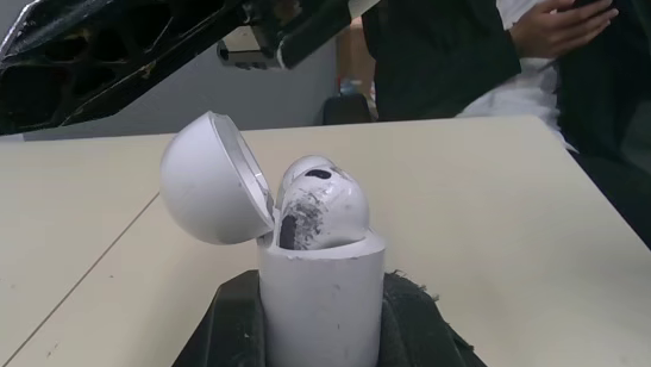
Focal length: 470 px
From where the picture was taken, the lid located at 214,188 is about 3 in away.
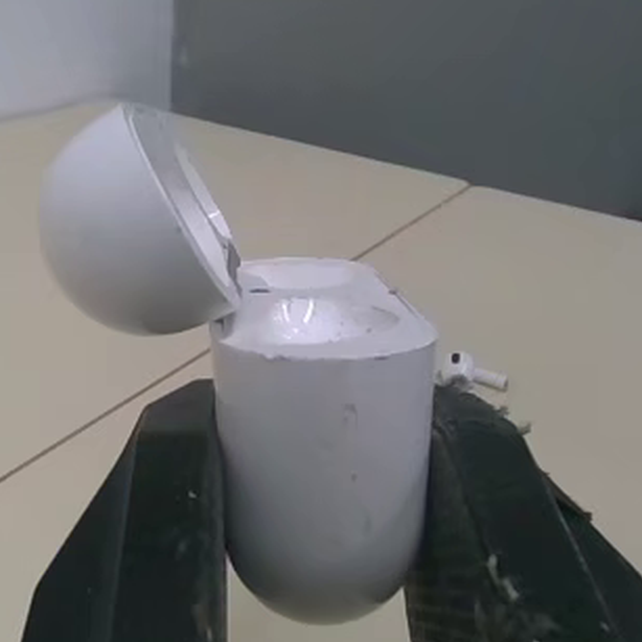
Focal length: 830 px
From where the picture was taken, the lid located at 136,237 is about 3 in away.
